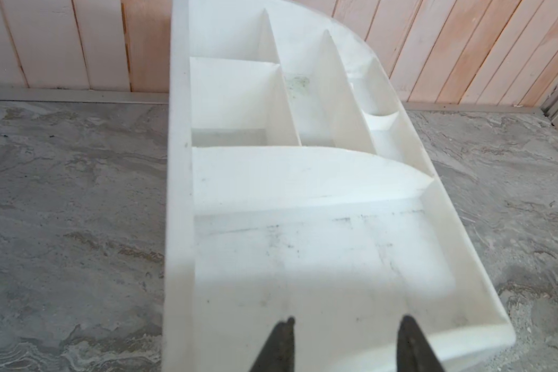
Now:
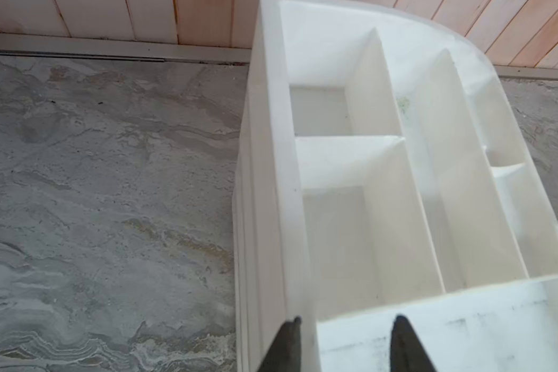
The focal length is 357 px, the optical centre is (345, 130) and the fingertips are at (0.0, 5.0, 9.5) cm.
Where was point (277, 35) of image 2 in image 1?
[183, 4]
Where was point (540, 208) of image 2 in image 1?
[411, 141]
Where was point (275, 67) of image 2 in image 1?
[178, 22]
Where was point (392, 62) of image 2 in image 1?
[283, 38]
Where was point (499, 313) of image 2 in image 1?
[381, 216]
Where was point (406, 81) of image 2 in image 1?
[303, 63]
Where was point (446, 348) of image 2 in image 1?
[332, 236]
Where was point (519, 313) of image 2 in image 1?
[399, 217]
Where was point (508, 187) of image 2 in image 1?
[390, 137]
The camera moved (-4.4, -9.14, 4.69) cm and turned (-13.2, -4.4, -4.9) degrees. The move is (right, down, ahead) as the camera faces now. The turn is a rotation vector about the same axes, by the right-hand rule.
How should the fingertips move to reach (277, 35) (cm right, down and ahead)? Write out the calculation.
In image 1: (183, 4)
Lens distortion: small
Corrected for the turn = (183, 4) rotated by (13.2, 4.4, 4.9) degrees = (214, -107)
Disparity in y = -107 - 35 = -142 px
Pixels from centre = -107 - 130 = -237 px
Depth = (focal length * move down - pixels from centre * move ahead) / disparity = (357 * (-9.14) - (-237) * 4.69) / (-142) = (-3262.98 - (-1111.53)) / (-142) = -2151.45 / (-142) = 15.2 cm
Right of the camera ≈ -2.9 cm
Down from the camera ≈ -3.8 cm
Offset = (right, down, depth) - fingertips = (-2.9, -3.8, 15.2) - (0.0, 5.0, 9.5) = (-2.9, -8.8, 5.7) cm
If I closed now, would that point be between the fingertips? no
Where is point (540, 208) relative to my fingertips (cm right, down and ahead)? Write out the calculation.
In image 1: (411, 141)
Lens distortion: small
Corrected for the turn = (411, 141) rotated by (13.2, 4.4, 4.9) degrees = (444, 64)
Disparity in y = 64 - 208 = -144 px
Pixels from centre = 64 - 130 = -66 px
Depth = (focal length * move down - pixels from centre * move ahead) / disparity = (357 * (-9.14) - (-66) * 4.69) / (-144) = (-3262.98 - (-309.54)) / (-144) = -2953.44 / (-144) = 20.5 cm
Right of the camera ≈ 11.3 cm
Down from the camera ≈ 4.2 cm
Offset = (right, down, depth) - fingertips = (11.3, 4.2, 20.5) - (0.0, 5.0, 9.5) = (11.3, -0.8, 11.0) cm
If I closed now, would that point be between the fingertips? no
